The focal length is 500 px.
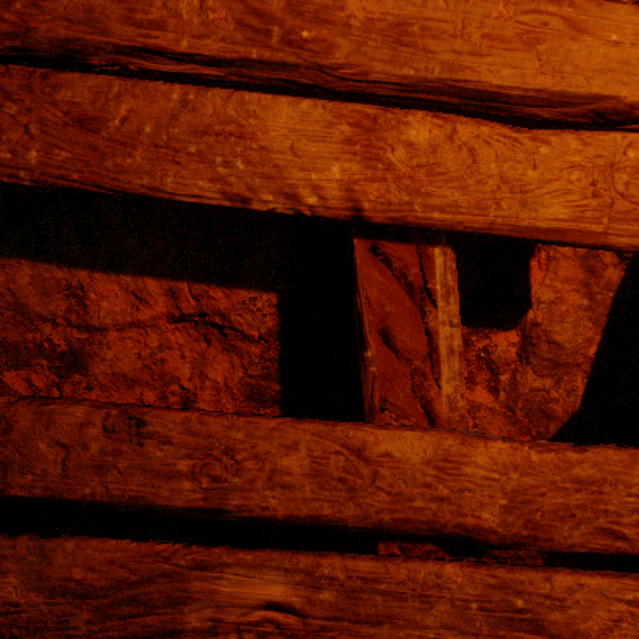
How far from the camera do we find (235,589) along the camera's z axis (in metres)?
1.13

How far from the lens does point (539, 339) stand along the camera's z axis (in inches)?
63.7

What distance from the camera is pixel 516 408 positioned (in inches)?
65.4

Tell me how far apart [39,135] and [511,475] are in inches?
49.6

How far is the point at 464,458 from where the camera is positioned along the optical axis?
1.11 m

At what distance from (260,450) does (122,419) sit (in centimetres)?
31

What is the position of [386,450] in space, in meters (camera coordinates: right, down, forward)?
(0.15, 0.30, 1.11)

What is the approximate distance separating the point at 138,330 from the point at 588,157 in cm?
127

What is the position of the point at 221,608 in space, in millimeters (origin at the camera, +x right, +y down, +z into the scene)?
(-222, 662, 1136)

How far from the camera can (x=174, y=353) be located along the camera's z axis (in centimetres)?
153

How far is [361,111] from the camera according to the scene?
1.08m

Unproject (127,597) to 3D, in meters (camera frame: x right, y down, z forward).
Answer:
(-0.43, 0.63, 1.14)

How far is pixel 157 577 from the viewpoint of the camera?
1134 millimetres

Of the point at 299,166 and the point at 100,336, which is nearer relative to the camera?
the point at 299,166

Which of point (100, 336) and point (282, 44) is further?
point (100, 336)

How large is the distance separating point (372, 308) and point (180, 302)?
627 millimetres

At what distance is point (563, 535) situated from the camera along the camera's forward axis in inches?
43.6

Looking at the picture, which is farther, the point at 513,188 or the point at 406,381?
the point at 406,381

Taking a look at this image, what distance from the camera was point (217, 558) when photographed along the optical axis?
1.13 metres

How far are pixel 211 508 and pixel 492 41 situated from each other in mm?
1189

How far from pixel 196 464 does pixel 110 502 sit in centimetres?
21
